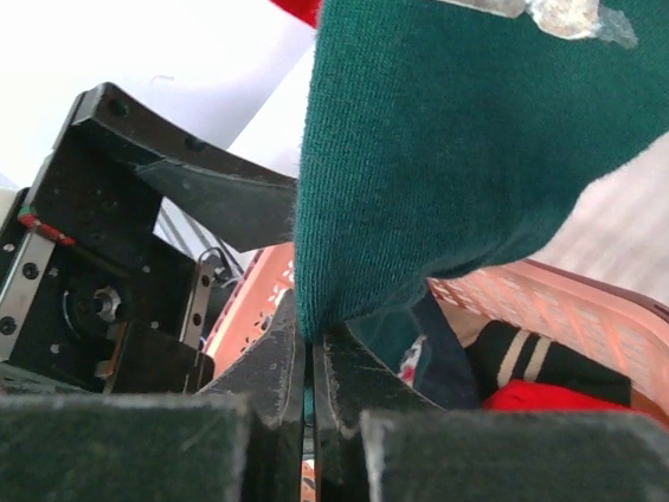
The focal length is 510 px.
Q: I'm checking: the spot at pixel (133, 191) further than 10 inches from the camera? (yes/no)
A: no
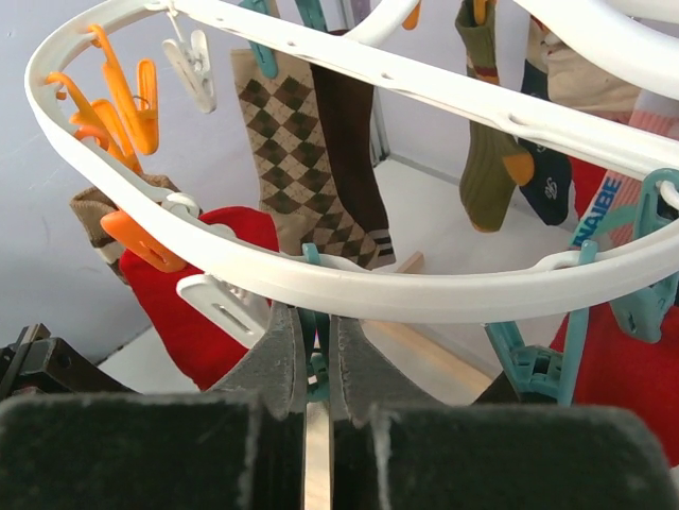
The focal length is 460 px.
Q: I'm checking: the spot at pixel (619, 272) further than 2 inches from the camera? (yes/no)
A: yes
